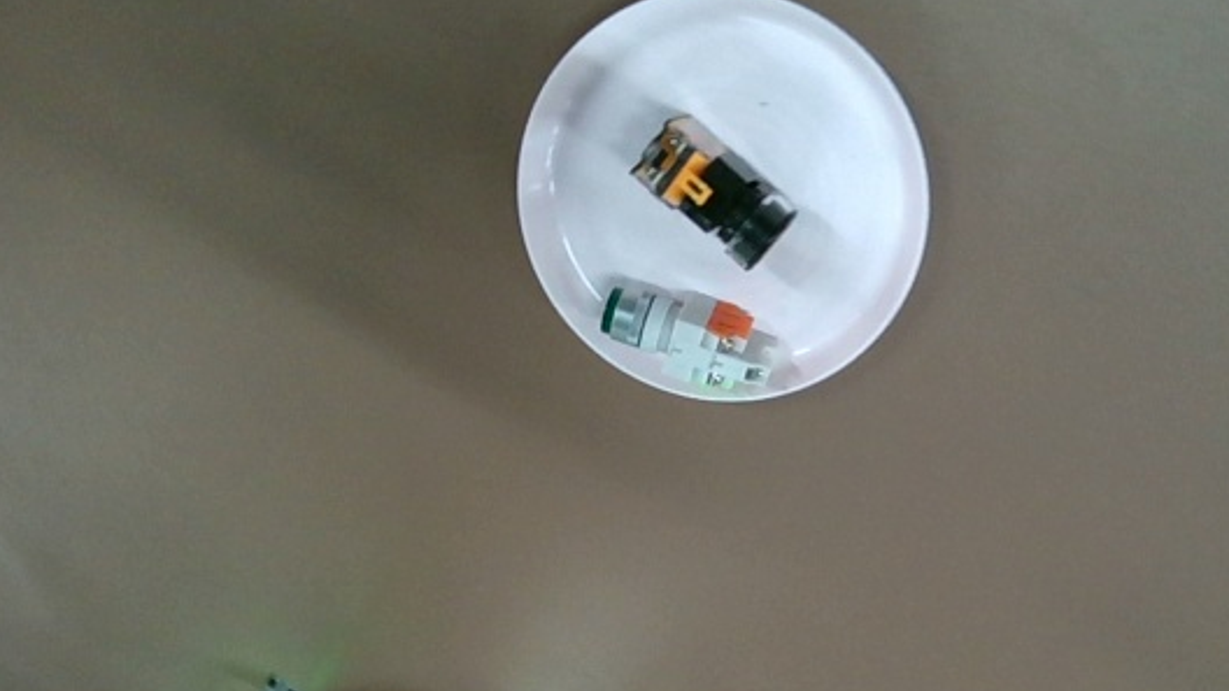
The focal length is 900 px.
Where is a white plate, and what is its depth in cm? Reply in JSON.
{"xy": [573, 154], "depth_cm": 40.7}
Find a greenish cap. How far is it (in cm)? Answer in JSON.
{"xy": [685, 336], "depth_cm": 41.7}
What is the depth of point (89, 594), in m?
0.599
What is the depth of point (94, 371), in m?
0.506
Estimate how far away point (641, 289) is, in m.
0.431
